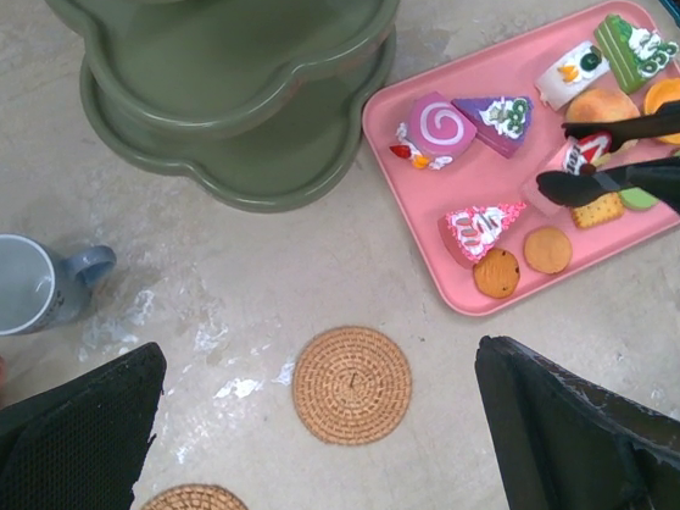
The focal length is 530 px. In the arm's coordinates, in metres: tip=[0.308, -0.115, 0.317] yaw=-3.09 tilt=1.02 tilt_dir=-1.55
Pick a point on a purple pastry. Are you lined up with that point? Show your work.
Purple pastry: at (497, 114)
Where the gripper would land if it went straight down: (325, 356)
Gap right in the picture ≈ 0.145 m
Gap up in the picture ≈ 0.204 m
Picture right, in the arm's axes = (cos(yaw), sin(yaw)) = (cos(-3.09), sin(-3.09)) = (-0.999, -0.052)
Picture up, in the arm's axes = (-sin(yaw), cos(yaw)) = (0.052, -0.999)
Move = gap right × picture right + gap up × picture up = 0.145 × (-0.999, -0.052) + 0.204 × (0.052, -0.999) = (-0.134, -0.211) m
Goal = tip + move = (0.308, -0.115) + (-0.134, -0.211) = (0.174, -0.326) m
Length of the move = √((-0.134)² + (-0.211)²) = 0.250 m
Lined up (within 0.02 m)? 0.250 ≥ 0.02, so no
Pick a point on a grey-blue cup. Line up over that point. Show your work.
Grey-blue cup: at (16, 286)
Where the gripper would land if it went straight down: (325, 356)
Gap right in the picture ≈ -0.240 m
Gap up in the picture ≈ 0.052 m
Picture right, in the arm's axes = (cos(yaw), sin(yaw)) = (cos(-3.09), sin(-3.09)) = (-0.999, -0.052)
Picture up, in the arm's axes = (-sin(yaw), cos(yaw)) = (0.052, -0.999)
Move = gap right × picture right + gap up × picture up = -0.240 × (-0.999, -0.052) + 0.052 × (0.052, -0.999) = (0.242, -0.039) m
Goal = tip + move = (0.308, -0.115) + (0.242, -0.039) = (0.550, -0.154) m
Length of the move = √(0.242² + (-0.039)²) = 0.245 m
Lined up before the move (within 0.02 m)? 0.245 ≥ 0.02, so no
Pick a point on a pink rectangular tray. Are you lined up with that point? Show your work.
Pink rectangular tray: at (483, 178)
Where the gripper would land if it went straight down: (325, 356)
Gap right in the picture ≈ 0.141 m
Gap up in the picture ≈ 0.160 m
Picture right, in the arm's axes = (cos(yaw), sin(yaw)) = (cos(-3.09), sin(-3.09)) = (-0.999, -0.052)
Picture up, in the arm's axes = (-sin(yaw), cos(yaw)) = (0.052, -0.999)
Move = gap right × picture right + gap up × picture up = 0.141 × (-0.999, -0.052) + 0.160 × (0.052, -0.999) = (-0.133, -0.167) m
Goal = tip + move = (0.308, -0.115) + (-0.133, -0.167) = (0.175, -0.282) m
Length of the move = √((-0.133)² + (-0.167)²) = 0.213 m
Lined up (within 0.02 m)? 0.213 ≥ 0.02, so no
